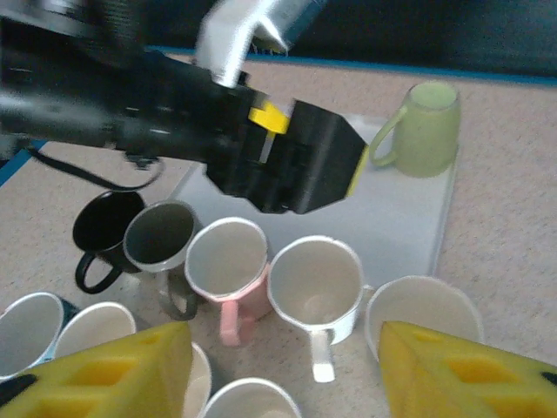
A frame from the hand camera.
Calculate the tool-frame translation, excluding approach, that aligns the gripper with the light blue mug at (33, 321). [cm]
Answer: left 26.7 cm; down 19.3 cm
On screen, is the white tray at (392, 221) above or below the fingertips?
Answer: above
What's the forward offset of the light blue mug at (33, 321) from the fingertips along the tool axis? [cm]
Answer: approximately 20.3 cm
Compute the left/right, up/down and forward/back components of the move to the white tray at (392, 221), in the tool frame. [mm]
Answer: right 139 mm; down 129 mm; forward 314 mm
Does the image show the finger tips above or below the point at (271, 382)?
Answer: above
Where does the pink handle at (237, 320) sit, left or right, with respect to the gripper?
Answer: left
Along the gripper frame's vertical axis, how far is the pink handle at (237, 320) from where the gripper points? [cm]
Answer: down 14.5 cm
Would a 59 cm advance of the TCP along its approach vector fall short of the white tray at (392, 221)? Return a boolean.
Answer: false
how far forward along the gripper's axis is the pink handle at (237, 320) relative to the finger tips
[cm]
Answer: approximately 15.8 cm
